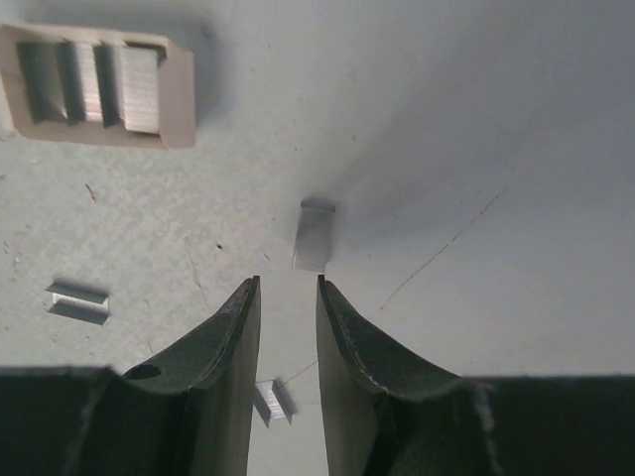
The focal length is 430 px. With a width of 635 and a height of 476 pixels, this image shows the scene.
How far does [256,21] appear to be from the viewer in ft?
0.424

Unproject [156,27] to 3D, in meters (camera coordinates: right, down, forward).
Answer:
(-0.051, -0.066, 0.131)

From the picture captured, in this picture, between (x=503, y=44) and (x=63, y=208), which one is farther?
(x=63, y=208)

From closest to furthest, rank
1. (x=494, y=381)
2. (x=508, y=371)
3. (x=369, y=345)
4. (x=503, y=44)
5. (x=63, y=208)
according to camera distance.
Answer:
(x=494, y=381)
(x=369, y=345)
(x=503, y=44)
(x=63, y=208)
(x=508, y=371)

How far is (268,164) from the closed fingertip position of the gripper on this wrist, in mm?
44

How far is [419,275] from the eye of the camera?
170mm

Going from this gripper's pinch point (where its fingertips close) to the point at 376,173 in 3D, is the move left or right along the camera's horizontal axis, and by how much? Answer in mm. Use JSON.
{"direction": "right", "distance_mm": 31}

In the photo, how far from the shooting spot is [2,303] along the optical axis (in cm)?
19.2

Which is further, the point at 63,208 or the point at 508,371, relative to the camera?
the point at 508,371

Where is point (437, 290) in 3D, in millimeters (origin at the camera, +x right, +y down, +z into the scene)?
(47, 21, 173)

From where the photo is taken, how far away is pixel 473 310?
0.581 ft

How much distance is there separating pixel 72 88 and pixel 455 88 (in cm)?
12.7

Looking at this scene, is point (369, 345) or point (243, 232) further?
point (243, 232)

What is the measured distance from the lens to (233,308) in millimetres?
109

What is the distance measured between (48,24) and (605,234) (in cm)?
20.3

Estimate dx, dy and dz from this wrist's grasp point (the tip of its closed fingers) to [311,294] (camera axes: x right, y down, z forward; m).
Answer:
(0.008, 0.006, 0.029)

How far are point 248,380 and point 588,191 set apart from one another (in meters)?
0.129

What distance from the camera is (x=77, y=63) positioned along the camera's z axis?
13.7 cm

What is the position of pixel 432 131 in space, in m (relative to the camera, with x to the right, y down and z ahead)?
(0.037, -0.035, 0.143)

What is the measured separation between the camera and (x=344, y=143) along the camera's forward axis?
0.146 meters

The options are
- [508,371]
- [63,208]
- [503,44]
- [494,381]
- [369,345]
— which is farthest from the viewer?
[508,371]

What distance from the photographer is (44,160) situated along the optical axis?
155 mm

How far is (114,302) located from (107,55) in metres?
0.106

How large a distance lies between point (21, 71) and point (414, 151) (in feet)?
0.426

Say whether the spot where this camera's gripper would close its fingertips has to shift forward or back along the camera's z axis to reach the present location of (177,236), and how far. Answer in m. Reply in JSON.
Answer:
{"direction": "forward", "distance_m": 0.019}

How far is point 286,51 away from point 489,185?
0.269 feet

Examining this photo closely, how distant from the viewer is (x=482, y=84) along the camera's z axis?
135mm
